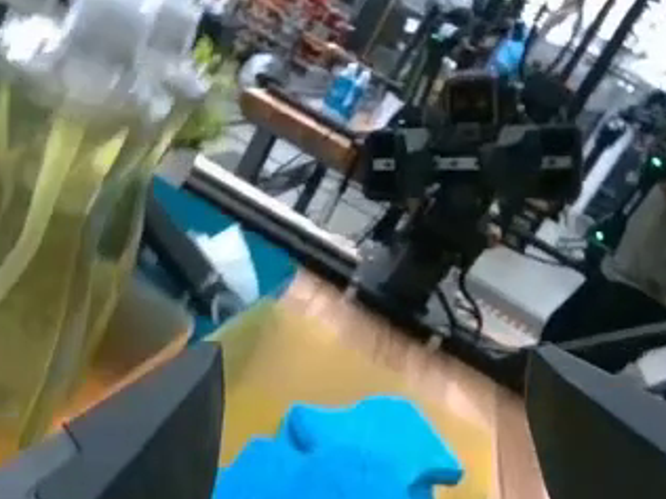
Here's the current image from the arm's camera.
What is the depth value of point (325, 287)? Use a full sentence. The image puts point (325, 287) at a depth of 30.1 inches.
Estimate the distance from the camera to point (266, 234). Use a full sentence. The distance from the camera to point (266, 234) comes out to 31.5 inches.
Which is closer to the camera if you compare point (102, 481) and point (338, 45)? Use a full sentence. Of point (102, 481) and point (338, 45), nearest the camera position is point (102, 481).
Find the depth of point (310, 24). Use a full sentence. The image puts point (310, 24) at a depth of 119.1 inches.
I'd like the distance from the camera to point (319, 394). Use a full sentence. Seen from the camera, point (319, 394) lies at a depth of 19.9 inches.
